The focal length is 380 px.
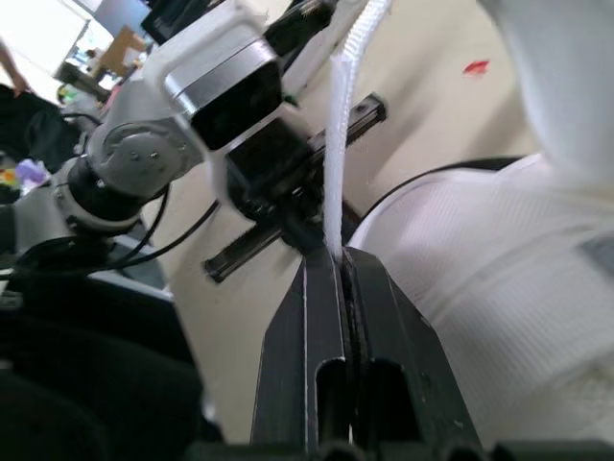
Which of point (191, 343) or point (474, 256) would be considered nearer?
point (474, 256)

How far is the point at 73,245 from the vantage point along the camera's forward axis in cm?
28.7

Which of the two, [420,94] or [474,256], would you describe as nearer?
[474,256]

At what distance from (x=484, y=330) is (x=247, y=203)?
0.418 feet

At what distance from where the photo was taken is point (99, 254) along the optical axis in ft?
1.023

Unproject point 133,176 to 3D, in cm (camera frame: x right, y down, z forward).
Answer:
(-11.4, -3.8, 24.6)

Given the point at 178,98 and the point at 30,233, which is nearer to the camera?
the point at 178,98

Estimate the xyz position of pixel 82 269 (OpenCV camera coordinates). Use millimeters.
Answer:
(-187, 30, 311)

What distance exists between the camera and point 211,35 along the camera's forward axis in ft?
0.439

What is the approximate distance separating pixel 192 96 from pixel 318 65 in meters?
0.240

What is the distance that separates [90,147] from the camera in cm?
24.5

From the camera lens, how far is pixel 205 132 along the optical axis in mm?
150

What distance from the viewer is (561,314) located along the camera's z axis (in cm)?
7.5

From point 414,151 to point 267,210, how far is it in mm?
108

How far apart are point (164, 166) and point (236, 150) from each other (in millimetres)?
93

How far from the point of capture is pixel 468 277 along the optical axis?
0.092 metres

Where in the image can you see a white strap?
(339, 145)

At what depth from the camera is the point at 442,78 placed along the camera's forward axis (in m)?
0.243
